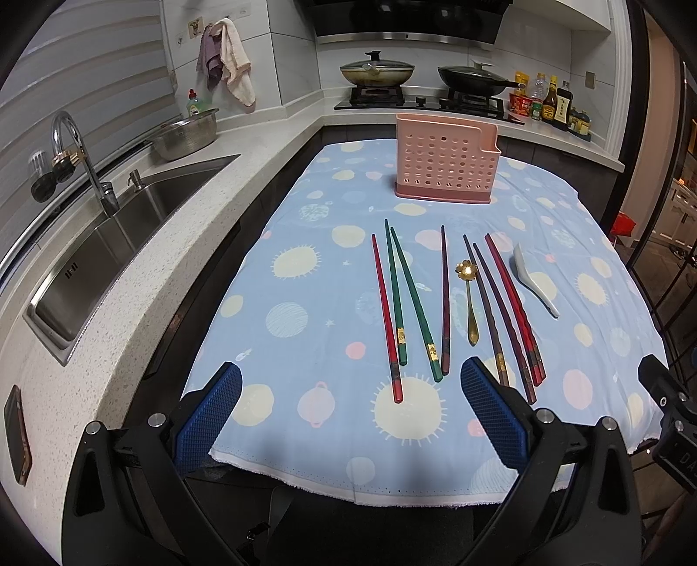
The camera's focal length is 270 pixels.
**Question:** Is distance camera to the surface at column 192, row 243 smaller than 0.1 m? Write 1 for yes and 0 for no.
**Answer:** 0

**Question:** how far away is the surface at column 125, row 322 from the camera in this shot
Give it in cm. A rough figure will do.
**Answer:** 22 cm

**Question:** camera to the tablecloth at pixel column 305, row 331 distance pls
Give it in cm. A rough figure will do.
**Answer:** 28 cm

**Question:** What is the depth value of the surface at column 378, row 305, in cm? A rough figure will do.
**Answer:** 30 cm

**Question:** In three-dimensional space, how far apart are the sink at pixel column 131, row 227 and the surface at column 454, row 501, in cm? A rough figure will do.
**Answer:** 87 cm

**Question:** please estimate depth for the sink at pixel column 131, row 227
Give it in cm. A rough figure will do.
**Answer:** 55 cm

